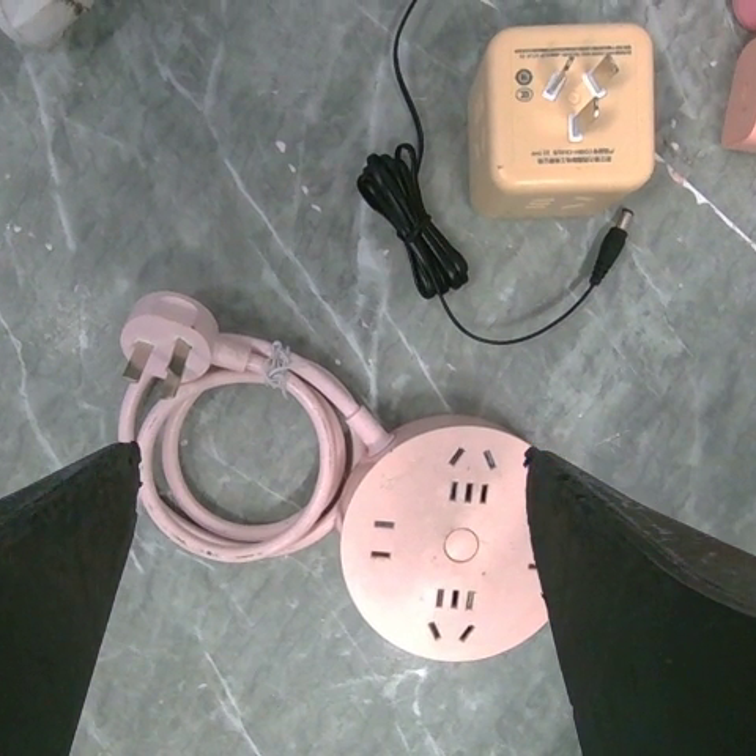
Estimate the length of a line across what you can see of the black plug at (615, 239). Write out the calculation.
Actual size ≈ 3.6 cm
Edges: (592, 286), (629, 211)
Size in the image = √((629 − 592)² + (286 − 211)²) = 84 px
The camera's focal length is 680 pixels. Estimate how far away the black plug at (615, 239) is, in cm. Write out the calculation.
Distance = focal length × actual size ÷ size in the image = 680 × 3.6 ÷ 84 = 29.1 cm
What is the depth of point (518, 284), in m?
0.30
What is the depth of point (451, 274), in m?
0.28
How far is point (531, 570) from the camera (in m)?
0.28
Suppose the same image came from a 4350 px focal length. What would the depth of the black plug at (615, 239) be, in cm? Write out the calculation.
Distance = focal length × actual size ÷ size in the image = 4350 × 3.6 ÷ 84 = 186.4 cm
